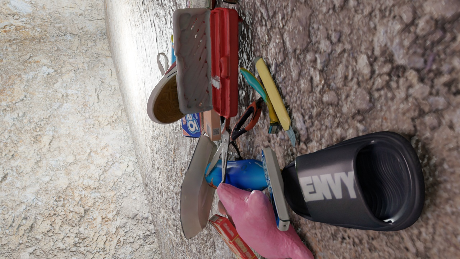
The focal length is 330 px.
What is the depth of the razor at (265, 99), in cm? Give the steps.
Edge pixels: (245, 68), (275, 133)
Actual span across the view ≈ 12.5 cm
Span in pixels = √((275 - 245)² + (133 - 68)²) = 72 px
Depth = focal length × actual span / span in pixels = 330 × 12.5 / 72 = 57.3 cm
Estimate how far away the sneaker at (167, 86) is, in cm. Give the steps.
Edge pixels: (159, 52), (173, 122)
Actual span across the view ≈ 15.4 cm
Span in pixels = √((173 - 159)² + (122 - 52)²) = 71 px
Depth = focal length × actual span / span in pixels = 330 × 15.4 / 71 = 71.6 cm
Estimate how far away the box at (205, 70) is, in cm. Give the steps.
Edge pixels: (204, 8), (204, 111)
Actual span across the view ≈ 19.2 cm
Span in pixels = 111 - 8 = 103 px
Depth = focal length × actual span / span in pixels = 330 × 19.2 / 103 = 61.5 cm
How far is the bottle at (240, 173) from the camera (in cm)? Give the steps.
Edge pixels: (205, 177), (265, 177)
Actual span across the view ≈ 11.9 cm
Span in pixels = 265 - 205 = 60 px
Depth = focal length × actual span / span in pixels = 330 × 11.9 / 60 = 65.5 cm
